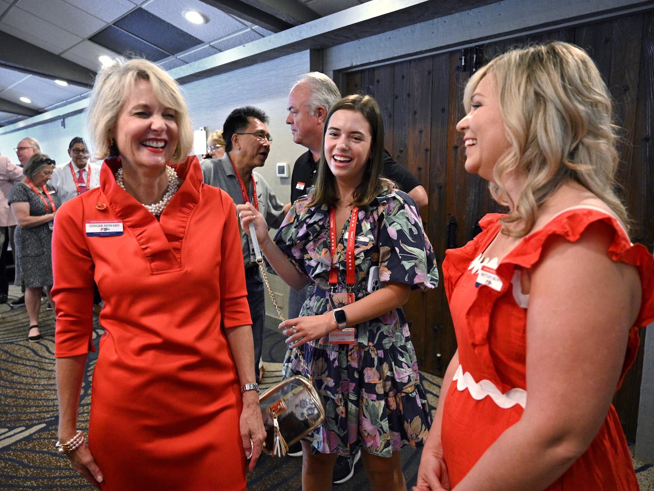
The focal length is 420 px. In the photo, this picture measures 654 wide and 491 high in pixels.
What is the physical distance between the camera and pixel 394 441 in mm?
1424

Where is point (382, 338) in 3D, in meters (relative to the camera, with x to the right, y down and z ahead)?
(0.19, 0.32, 1.46)

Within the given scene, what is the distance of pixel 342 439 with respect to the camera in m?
1.45

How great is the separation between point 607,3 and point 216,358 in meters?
2.72

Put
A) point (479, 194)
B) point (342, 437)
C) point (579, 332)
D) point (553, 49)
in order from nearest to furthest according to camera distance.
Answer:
point (579, 332)
point (553, 49)
point (342, 437)
point (479, 194)

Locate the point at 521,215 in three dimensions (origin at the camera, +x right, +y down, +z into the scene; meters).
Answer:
(0.35, -0.05, 0.75)

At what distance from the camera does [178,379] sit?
1104 mm

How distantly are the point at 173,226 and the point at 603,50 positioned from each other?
2.68 meters

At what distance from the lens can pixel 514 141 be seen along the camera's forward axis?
744 millimetres

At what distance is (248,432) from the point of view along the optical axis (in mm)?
1202

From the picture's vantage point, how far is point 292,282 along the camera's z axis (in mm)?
1673

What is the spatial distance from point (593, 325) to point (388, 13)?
2.91 metres

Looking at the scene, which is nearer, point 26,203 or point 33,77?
point 26,203

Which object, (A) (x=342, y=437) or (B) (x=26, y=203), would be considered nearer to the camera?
(A) (x=342, y=437)

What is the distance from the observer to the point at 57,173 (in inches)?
174

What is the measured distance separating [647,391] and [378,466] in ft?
5.62

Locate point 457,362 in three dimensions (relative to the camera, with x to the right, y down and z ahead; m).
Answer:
(0.31, 0.28, 1.02)

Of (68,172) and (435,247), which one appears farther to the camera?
(68,172)

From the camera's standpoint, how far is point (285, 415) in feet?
4.21

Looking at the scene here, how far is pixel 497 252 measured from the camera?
850mm

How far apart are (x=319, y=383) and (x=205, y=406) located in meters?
0.45

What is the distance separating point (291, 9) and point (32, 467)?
3.58 metres

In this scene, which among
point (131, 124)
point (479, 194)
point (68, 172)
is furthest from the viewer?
point (68, 172)
